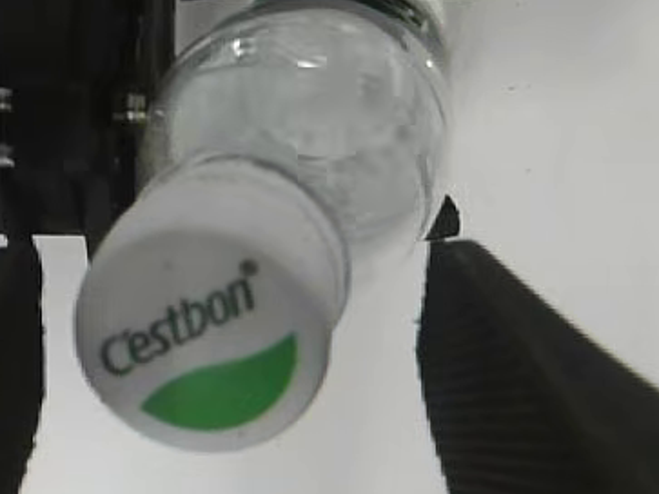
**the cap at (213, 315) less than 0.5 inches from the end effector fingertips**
No

